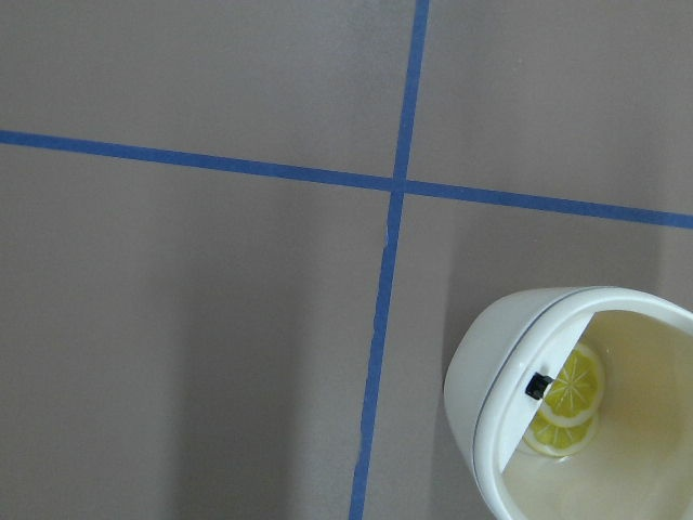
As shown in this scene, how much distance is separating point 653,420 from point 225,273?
309 millimetres

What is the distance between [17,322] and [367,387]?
265mm

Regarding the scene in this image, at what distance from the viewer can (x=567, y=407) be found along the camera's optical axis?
1.156ft

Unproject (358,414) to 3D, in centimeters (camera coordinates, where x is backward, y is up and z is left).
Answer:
(-36.6, -11.4, -0.8)

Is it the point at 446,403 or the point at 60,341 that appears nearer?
the point at 446,403

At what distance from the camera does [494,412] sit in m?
0.23

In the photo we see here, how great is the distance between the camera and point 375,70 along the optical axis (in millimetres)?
375

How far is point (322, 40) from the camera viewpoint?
1.234ft

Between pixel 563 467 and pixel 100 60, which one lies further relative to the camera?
pixel 100 60

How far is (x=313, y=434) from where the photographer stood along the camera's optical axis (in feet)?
1.20

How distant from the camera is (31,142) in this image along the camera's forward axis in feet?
1.24

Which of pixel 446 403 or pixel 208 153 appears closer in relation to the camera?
pixel 446 403

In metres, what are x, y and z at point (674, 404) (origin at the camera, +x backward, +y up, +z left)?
(-0.310, -0.091, -0.202)

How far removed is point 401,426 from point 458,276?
0.384 ft

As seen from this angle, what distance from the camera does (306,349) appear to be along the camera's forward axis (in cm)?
36.9

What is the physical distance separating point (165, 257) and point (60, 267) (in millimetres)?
79

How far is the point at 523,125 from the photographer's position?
37.2 cm

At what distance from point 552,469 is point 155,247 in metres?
0.33

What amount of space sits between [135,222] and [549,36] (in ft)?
1.11

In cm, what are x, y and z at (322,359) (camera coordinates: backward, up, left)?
(-36.8, -7.4, 1.9)

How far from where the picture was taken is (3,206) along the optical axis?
1.234ft
